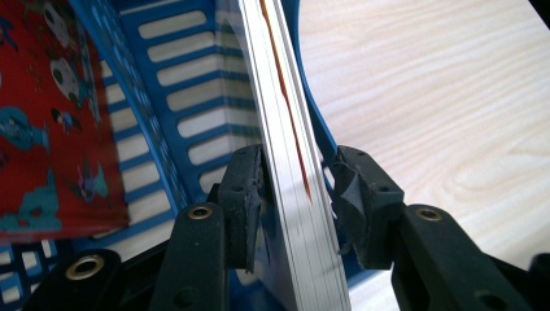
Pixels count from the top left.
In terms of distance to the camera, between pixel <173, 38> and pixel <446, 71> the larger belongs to pixel <446, 71>.
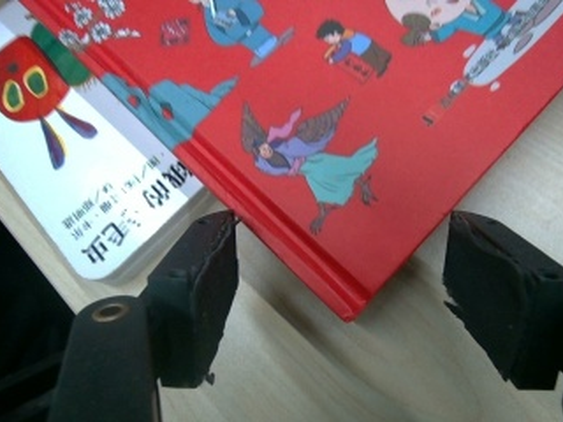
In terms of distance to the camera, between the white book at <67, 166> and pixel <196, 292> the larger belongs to the white book at <67, 166>.
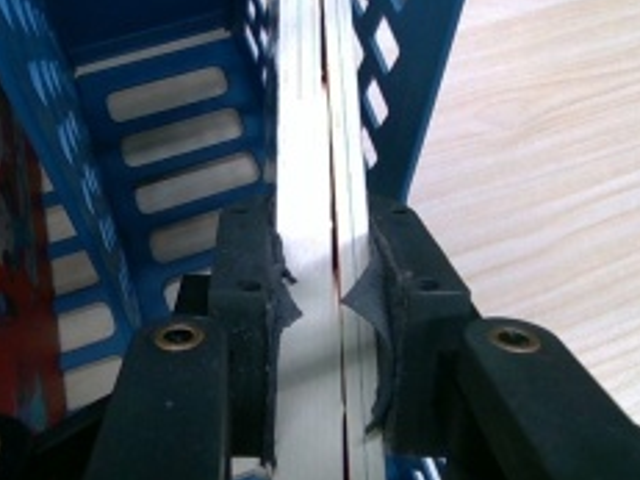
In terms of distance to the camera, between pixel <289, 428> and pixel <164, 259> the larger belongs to pixel <164, 259>.
